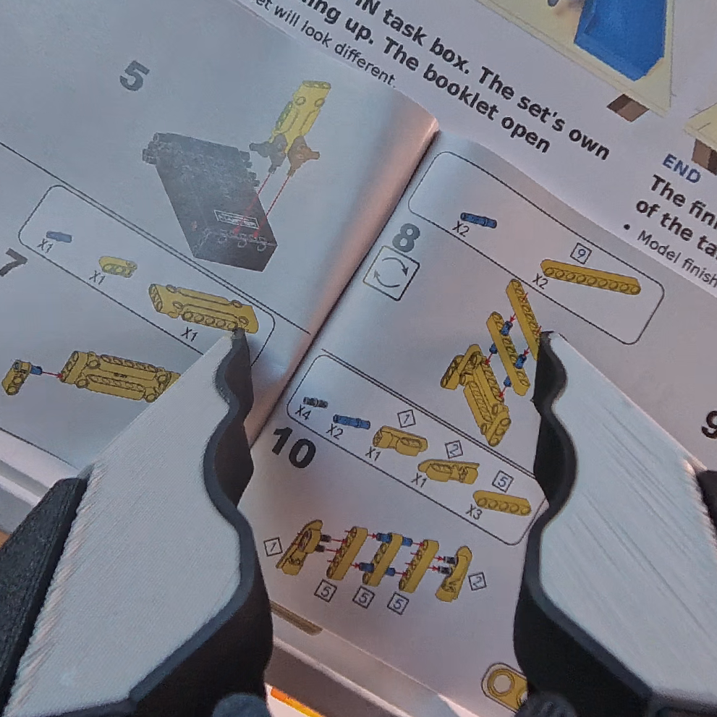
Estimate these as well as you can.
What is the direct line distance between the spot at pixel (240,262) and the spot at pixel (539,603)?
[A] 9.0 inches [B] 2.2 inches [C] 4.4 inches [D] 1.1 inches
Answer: C
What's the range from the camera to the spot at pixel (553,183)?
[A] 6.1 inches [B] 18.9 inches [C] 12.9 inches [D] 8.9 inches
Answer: A
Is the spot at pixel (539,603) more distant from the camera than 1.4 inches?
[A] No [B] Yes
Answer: B
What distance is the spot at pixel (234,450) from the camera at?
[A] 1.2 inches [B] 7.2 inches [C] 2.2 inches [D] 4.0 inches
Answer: D
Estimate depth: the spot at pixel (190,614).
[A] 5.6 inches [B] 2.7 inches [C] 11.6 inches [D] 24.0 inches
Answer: B
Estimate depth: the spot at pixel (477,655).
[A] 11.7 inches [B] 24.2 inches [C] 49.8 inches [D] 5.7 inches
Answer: D
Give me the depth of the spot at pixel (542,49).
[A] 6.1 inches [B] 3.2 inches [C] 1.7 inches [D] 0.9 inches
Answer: A
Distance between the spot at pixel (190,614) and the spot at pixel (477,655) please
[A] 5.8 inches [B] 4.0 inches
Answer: B
